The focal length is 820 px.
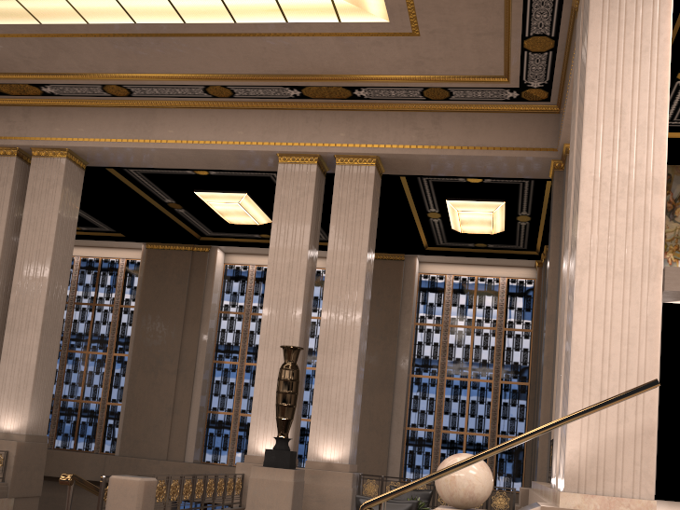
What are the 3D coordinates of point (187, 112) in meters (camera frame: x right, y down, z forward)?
(-2.73, -2.53, 15.12)

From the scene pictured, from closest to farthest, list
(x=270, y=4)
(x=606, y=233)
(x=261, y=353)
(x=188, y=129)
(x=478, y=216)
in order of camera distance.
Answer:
(x=606, y=233), (x=270, y=4), (x=261, y=353), (x=188, y=129), (x=478, y=216)

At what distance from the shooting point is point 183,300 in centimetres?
2164

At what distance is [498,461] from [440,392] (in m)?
2.23

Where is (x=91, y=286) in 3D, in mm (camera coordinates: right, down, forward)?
(-6871, 900, 22978)

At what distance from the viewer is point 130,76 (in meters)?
14.5

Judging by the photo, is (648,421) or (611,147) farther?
(611,147)

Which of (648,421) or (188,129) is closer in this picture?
(648,421)

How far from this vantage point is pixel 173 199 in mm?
18646

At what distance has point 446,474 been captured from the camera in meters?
5.97

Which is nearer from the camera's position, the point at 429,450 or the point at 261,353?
the point at 261,353

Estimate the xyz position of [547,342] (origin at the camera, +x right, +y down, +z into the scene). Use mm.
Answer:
(3318, 1404, 13019)

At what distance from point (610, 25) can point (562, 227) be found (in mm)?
5782

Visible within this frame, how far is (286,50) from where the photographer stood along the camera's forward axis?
13.1 metres

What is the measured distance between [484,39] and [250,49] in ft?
11.9

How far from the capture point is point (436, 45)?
1245cm

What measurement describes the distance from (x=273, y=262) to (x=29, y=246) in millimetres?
4640

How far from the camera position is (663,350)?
19.7 meters

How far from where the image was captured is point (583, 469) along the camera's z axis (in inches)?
253

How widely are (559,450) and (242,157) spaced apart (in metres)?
9.20

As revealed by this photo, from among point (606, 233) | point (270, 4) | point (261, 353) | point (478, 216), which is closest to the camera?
point (606, 233)

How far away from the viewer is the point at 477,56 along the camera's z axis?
12651 millimetres

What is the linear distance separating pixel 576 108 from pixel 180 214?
13.0m
